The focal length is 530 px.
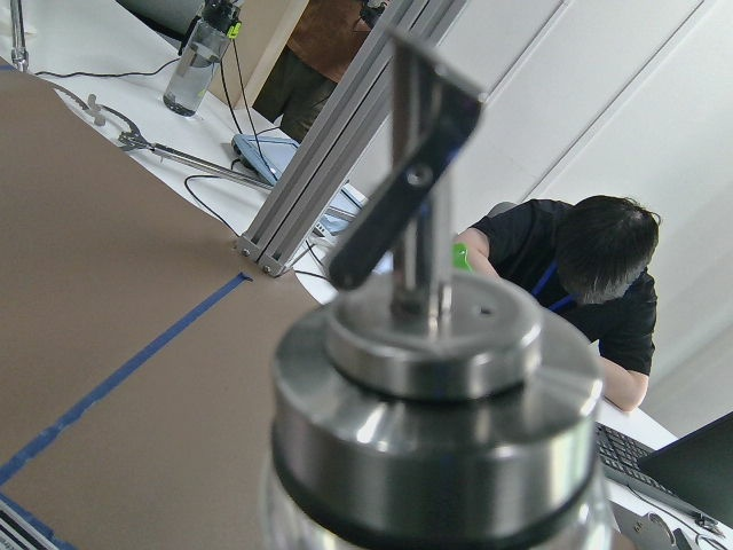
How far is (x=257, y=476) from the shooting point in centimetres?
43.8

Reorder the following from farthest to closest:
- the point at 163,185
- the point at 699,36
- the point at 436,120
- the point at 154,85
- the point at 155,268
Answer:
the point at 699,36 > the point at 154,85 > the point at 163,185 > the point at 155,268 > the point at 436,120

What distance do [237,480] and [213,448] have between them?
0.033 metres

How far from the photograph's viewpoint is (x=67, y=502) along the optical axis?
1.119ft

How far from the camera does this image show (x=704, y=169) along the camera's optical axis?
2.233 meters

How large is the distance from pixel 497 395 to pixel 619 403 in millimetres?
1284

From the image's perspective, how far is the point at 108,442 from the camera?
15.19 inches

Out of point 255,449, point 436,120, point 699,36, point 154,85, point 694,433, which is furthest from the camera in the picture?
point 699,36

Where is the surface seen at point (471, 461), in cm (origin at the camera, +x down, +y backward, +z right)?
(4.5, -12.8, 2.5)

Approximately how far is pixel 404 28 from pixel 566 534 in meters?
0.477

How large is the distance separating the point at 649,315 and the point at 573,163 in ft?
3.939

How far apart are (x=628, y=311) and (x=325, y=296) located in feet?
2.740

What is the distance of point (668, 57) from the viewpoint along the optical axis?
2.108 m

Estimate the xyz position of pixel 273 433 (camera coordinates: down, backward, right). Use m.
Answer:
(0.047, -0.156, -0.028)

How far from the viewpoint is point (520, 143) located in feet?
7.750

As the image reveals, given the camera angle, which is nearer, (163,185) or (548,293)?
(163,185)

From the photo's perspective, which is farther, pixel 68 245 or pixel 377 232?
pixel 68 245

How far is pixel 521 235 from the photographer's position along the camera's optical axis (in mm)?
1325

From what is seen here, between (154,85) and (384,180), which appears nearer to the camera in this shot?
(384,180)

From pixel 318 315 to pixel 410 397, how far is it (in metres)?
0.052

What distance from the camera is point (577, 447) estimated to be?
141mm

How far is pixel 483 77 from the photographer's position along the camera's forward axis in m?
2.288

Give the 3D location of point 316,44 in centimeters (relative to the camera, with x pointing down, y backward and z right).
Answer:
(-65.8, -152.1, -14.7)
